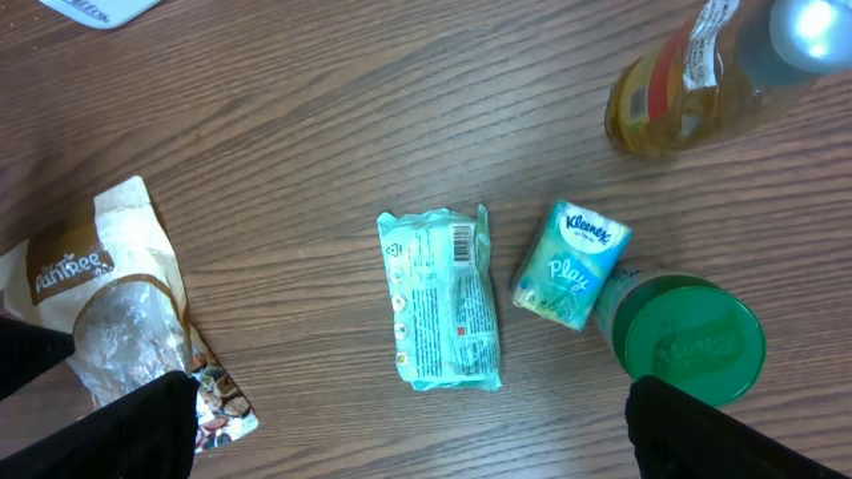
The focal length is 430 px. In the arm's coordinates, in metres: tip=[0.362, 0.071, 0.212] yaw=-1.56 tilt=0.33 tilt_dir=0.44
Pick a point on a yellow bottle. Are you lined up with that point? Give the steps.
Yellow bottle: at (735, 67)
Where the gripper would land: (465, 253)
Offset right in the picture ≈ 0.098 m
Offset up in the picture ≈ 0.087 m
Picture right, in the arm's axes = (cos(yaw), sin(yaw)) = (cos(-1.56), sin(-1.56)) = (0.011, -1.000)
Picture up, in the arm's axes = (-sin(yaw), cos(yaw)) = (1.000, 0.011)
Move = offset right × picture right + offset up × picture up = 0.098 × (0.011, -1.000) + 0.087 × (1.000, 0.011) = (0.088, -0.097) m
New position = tip + move = (0.362, 0.071) + (0.088, -0.097) = (0.450, -0.026) m
Distance to move = √(0.088² + (-0.097)²) = 0.131 m
Lined up (within 0.02 m)? 0.131 ≥ 0.02, so no
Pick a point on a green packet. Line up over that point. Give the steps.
Green packet: at (435, 241)
Where the gripper would land: (465, 253)
Offset right in the picture ≈ -0.020 m
Offset up in the picture ≈ 0.007 m
Picture right, in the arm's axes = (cos(yaw), sin(yaw)) = (cos(-1.56), sin(-1.56)) = (0.011, -1.000)
Picture up, in the arm's axes = (-sin(yaw), cos(yaw)) = (1.000, 0.011)
Move = offset right × picture right + offset up × picture up = -0.020 × (0.011, -1.000) + 0.007 × (1.000, 0.011) = (0.007, 0.020) m
New position = tip + move = (0.362, 0.071) + (0.007, 0.020) = (0.369, 0.091) m
Distance to move = √(0.007² + 0.020²) = 0.021 m
Lined up to begin with (within 0.02 m)? 0.021 ≥ 0.02, so no
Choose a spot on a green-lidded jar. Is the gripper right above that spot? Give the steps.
Green-lidded jar: at (682, 331)
Where the gripper would land: (465, 253)
Offset right in the picture ≈ 0.112 m
Offset up in the picture ≈ -0.027 m
Picture right, in the arm's axes = (cos(yaw), sin(yaw)) = (cos(-1.56), sin(-1.56)) = (0.011, -1.000)
Picture up, in the arm's axes = (-sin(yaw), cos(yaw)) = (1.000, 0.011)
Move = offset right × picture right + offset up × picture up = 0.112 × (0.011, -1.000) + (-0.027) × (1.000, 0.011) = (-0.026, -0.112) m
New position = tip + move = (0.362, 0.071) + (-0.026, -0.112) = (0.336, -0.041) m
Distance to move = √((-0.026)² + (-0.112)²) = 0.115 m
Lined up (within 0.02 m)? 0.115 ≥ 0.02, so no
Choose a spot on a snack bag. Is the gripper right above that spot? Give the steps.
Snack bag: at (89, 274)
Where the gripper would land: (465, 253)
Offset right in the picture ≈ -0.320 m
Offset up in the picture ≈ -0.034 m
Picture right, in the arm's axes = (cos(yaw), sin(yaw)) = (cos(-1.56), sin(-1.56)) = (0.011, -1.000)
Picture up, in the arm's axes = (-sin(yaw), cos(yaw)) = (1.000, 0.011)
Move = offset right × picture right + offset up × picture up = -0.320 × (0.011, -1.000) + (-0.034) × (1.000, 0.011) = (-0.038, 0.320) m
New position = tip + move = (0.362, 0.071) + (-0.038, 0.320) = (0.324, 0.391) m
Distance to move = √((-0.038)² + 0.320²) = 0.322 m
Lined up (within 0.02 m)? 0.322 ≥ 0.02, so no
